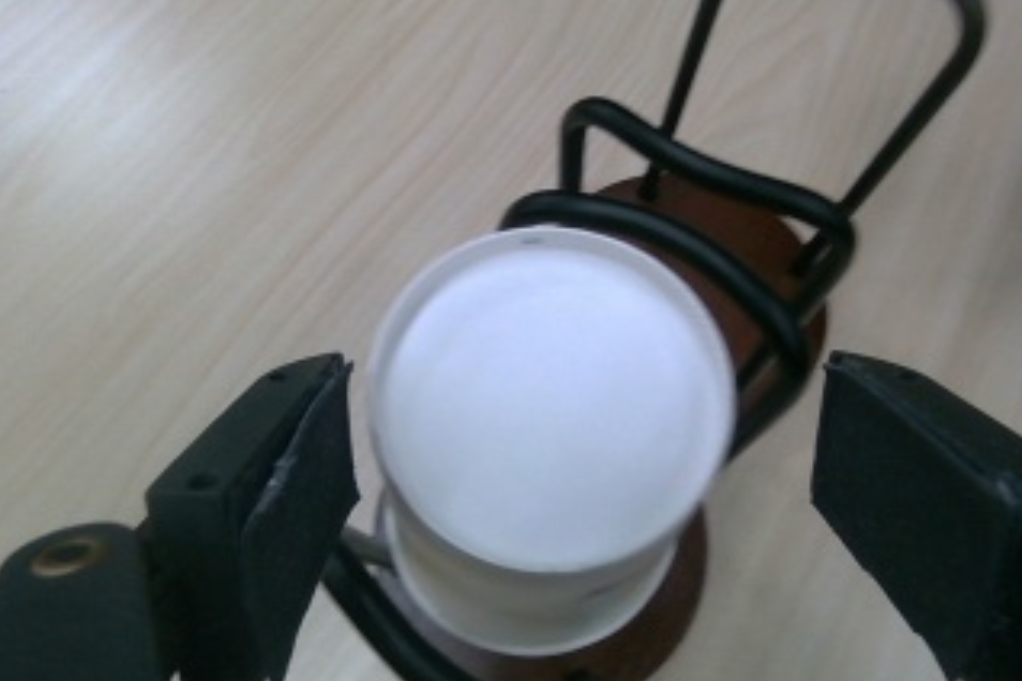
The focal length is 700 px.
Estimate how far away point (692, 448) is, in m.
0.106
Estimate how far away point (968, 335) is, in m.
0.263
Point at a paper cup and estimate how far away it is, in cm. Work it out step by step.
Pixel: (554, 406)
Edge pixels: (375, 352), (688, 516)
Apparent size = sqrt((688 - 375)**2 + (516 - 352)**2) = 353 px
Real size ~ 5.2 cm
Distance = focal length * real size / apparent size = 700 * 5.2 / 353 = 10.3 cm
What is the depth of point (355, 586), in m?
0.086
